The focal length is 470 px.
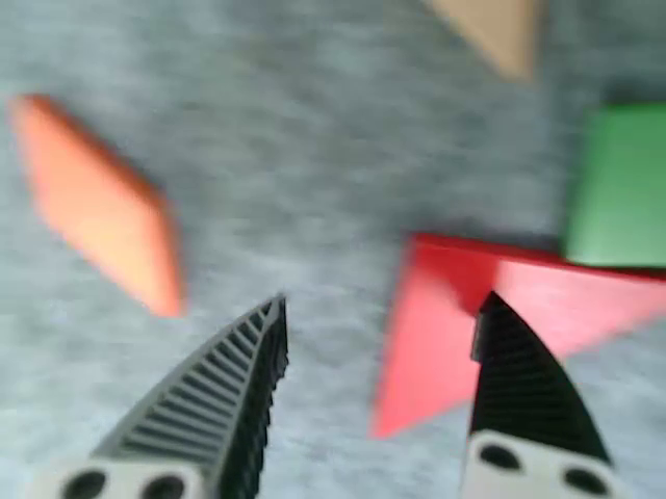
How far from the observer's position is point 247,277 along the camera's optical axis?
13.7 centimetres

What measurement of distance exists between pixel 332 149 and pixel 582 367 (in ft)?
0.299

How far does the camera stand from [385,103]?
112 mm

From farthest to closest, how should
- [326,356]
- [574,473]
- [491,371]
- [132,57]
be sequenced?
[326,356] → [132,57] → [491,371] → [574,473]

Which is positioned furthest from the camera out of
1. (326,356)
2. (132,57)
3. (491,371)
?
(326,356)

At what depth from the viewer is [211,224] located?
0.434 ft

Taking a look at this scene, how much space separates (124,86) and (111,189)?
28mm

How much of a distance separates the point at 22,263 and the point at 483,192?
141 millimetres

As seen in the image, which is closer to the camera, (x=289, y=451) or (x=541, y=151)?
(x=541, y=151)

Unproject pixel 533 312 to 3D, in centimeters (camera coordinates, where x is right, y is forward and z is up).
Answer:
(5.3, 12.4, -1.5)

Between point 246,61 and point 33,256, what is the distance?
9.3 centimetres

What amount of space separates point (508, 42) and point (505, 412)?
0.077 meters

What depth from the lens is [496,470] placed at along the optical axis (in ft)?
0.233

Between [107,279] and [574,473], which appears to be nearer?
[574,473]

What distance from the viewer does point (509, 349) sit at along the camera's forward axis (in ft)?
0.334

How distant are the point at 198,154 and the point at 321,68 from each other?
0.131ft

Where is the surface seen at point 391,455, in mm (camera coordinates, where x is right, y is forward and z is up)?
(19, 153, -66)

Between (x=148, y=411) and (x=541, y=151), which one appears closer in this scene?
(x=148, y=411)

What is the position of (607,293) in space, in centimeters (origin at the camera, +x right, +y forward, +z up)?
(6.8, 11.8, -1.0)

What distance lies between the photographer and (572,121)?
106 millimetres

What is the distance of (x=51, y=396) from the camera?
0.557ft

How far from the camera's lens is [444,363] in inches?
5.28

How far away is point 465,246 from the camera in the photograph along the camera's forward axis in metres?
0.120
